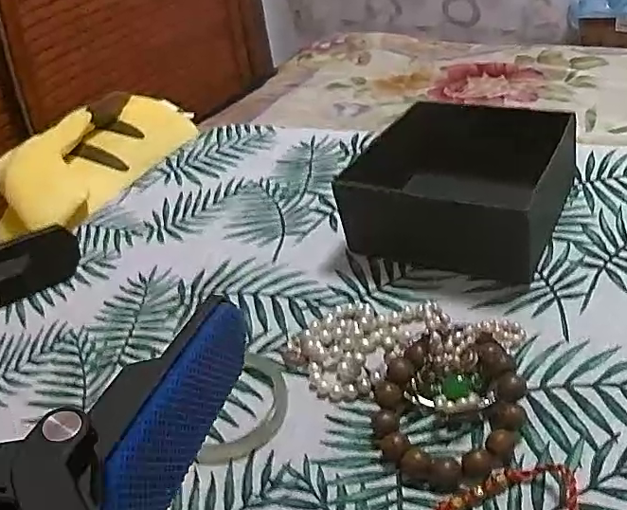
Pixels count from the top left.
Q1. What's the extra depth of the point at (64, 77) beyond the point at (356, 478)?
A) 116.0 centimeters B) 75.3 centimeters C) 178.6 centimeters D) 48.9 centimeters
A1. B

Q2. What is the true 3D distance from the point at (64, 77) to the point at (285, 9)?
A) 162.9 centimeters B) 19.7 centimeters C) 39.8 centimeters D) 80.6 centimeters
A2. A

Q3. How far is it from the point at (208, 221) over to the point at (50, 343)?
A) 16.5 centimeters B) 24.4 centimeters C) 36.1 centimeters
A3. A

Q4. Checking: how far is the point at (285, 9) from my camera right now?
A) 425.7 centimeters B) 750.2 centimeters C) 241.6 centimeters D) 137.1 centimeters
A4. C

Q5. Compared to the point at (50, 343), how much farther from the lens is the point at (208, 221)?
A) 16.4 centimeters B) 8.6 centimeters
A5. B

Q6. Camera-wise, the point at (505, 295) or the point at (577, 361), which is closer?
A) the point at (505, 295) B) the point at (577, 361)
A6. B

